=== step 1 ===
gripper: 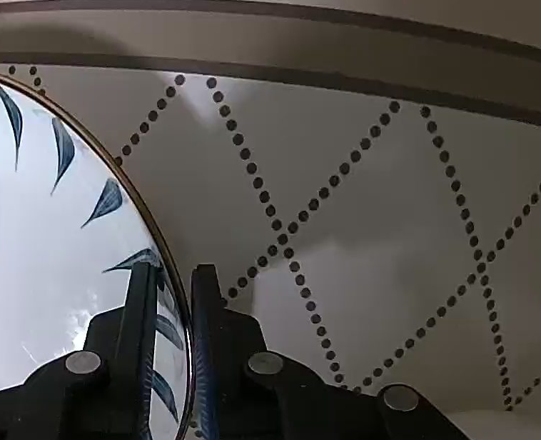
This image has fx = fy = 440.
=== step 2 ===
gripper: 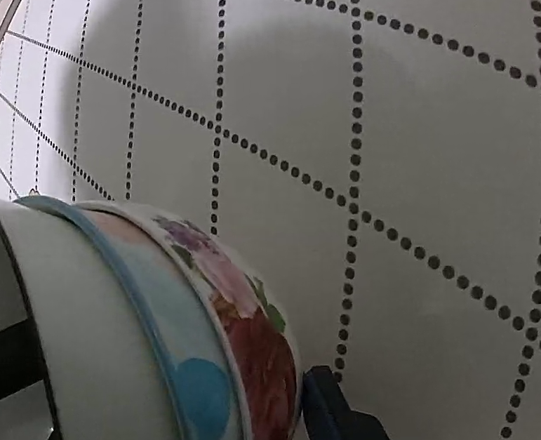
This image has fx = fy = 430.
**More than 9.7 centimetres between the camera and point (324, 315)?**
Yep.

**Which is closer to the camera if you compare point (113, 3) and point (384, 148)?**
Point (384, 148), it seems.

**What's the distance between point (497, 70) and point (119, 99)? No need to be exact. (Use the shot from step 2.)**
They're about 15 centimetres apart.

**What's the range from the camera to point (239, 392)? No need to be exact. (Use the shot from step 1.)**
That's 8 centimetres.

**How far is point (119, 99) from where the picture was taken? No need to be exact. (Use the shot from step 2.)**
It's 18 centimetres away.

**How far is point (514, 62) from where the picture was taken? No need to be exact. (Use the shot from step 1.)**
Roughly 12 centimetres from the viewpoint.

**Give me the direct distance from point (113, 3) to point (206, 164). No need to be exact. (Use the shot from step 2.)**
Just about 11 centimetres.

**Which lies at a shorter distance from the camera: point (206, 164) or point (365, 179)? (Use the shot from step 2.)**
Point (365, 179) is in front.

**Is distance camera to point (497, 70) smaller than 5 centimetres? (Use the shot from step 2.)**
Nope.

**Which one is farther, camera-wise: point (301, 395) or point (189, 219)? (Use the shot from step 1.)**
Point (189, 219) is the farther one.

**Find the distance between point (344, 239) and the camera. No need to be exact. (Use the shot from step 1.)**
Roughly 13 centimetres.

